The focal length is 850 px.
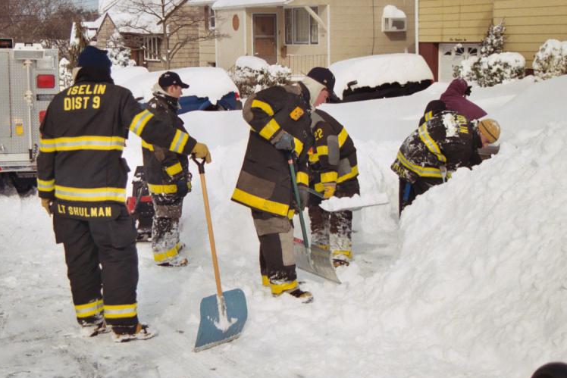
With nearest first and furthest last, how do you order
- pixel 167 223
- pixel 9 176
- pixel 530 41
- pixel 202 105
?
pixel 167 223, pixel 9 176, pixel 202 105, pixel 530 41

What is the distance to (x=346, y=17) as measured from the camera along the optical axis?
107 feet

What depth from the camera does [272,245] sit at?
22.9ft

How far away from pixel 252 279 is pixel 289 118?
1.51 meters

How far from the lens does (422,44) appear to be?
1121 inches

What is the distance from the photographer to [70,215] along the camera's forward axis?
6046 millimetres

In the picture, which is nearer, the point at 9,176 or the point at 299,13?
the point at 9,176

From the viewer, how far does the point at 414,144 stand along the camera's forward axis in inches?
344

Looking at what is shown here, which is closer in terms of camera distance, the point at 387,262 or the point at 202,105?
the point at 387,262

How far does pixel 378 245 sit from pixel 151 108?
2.85 m

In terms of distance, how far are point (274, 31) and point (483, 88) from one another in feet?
54.6

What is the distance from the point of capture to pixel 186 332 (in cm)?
630

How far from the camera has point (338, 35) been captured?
32.7 metres

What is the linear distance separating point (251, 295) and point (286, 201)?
821 millimetres

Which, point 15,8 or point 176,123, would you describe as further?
point 15,8

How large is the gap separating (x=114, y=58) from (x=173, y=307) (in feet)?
129

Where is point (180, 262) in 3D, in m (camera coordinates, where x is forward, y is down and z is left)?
(8.31, 0.72, 1.01)

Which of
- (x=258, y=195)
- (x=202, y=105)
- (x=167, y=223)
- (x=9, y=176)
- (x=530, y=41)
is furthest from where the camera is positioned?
(x=530, y=41)

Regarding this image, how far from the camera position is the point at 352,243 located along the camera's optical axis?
8957 millimetres

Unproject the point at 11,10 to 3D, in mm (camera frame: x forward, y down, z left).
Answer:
(41992, -8919, 13542)

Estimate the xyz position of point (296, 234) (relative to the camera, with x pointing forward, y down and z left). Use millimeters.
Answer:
(9412, 501, -137)

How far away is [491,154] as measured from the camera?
9.12 m

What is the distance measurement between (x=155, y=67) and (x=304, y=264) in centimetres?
4090
